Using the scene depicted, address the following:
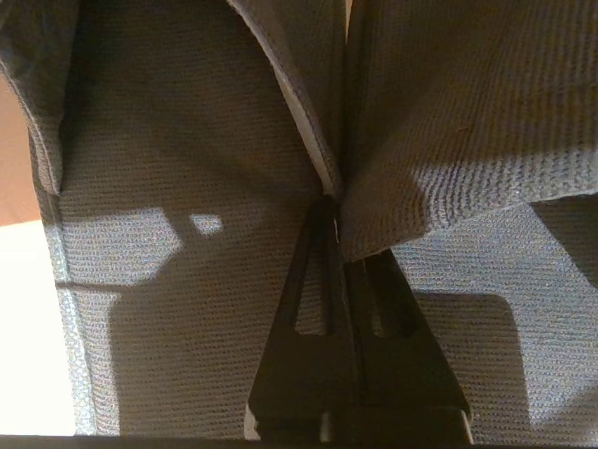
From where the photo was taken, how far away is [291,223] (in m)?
0.163

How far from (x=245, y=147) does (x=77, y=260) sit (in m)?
0.081

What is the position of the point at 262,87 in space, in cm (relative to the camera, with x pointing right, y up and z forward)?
(-1.5, 5.5, 16.7)

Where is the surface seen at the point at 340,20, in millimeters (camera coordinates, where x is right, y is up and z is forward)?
(17, 81, 164)

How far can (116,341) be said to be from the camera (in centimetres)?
16.3

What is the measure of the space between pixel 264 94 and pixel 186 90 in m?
0.032

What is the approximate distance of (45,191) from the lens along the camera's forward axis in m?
0.164

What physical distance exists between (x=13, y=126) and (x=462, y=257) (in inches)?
8.29

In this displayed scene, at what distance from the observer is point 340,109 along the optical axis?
162 mm

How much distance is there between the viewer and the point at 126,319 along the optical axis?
16.2 cm

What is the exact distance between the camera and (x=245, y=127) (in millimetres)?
166

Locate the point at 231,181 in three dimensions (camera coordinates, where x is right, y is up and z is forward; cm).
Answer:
(-2.7, 1.7, 16.4)

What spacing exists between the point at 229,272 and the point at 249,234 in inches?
0.67

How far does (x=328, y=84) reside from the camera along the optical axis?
159mm

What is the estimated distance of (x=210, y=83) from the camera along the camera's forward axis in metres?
0.167

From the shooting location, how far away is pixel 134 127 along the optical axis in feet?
0.537

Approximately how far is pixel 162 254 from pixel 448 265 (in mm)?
112

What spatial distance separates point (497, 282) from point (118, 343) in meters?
0.150
